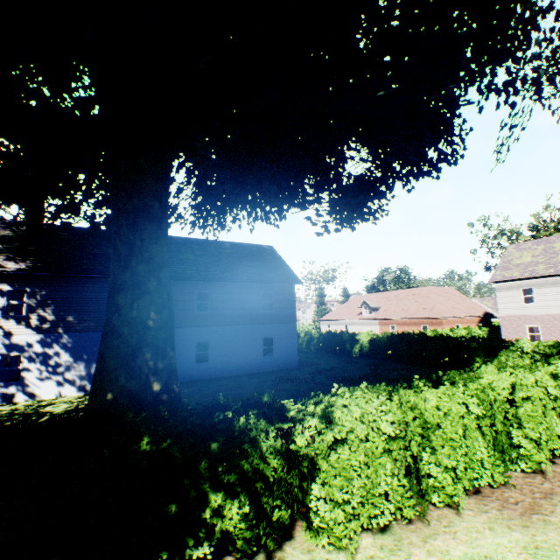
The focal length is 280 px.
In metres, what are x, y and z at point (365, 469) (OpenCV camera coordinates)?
(1.47, 3.26, 4.82)

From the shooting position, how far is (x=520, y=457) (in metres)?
6.74

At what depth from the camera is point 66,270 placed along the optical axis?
16422mm

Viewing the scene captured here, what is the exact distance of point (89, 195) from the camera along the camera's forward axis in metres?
11.8

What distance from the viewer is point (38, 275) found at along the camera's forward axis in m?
15.6

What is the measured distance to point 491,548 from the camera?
184 inches

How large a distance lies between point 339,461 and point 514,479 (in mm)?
5136

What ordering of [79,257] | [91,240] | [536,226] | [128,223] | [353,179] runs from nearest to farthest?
[128,223] < [353,179] < [79,257] < [91,240] < [536,226]

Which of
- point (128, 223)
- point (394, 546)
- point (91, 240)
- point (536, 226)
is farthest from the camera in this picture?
point (536, 226)

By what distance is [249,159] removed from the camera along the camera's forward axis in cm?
1192

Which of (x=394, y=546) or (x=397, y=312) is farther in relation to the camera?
(x=397, y=312)

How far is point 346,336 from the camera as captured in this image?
29031 millimetres

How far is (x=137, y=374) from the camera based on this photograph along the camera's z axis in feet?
23.1

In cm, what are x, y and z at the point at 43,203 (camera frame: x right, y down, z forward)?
(-892, -288, 1055)

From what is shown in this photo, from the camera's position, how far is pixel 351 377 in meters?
18.1

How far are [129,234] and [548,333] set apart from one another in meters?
33.3

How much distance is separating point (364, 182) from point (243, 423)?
10576 mm

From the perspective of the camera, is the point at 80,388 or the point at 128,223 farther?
the point at 80,388

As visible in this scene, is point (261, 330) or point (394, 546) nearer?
point (394, 546)

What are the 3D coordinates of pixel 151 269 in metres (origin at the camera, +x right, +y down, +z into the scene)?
(-3.47, -0.30, 7.58)

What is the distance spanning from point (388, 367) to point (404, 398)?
1715 centimetres

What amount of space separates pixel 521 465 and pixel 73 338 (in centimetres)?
2021

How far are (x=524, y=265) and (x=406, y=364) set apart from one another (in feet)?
56.4
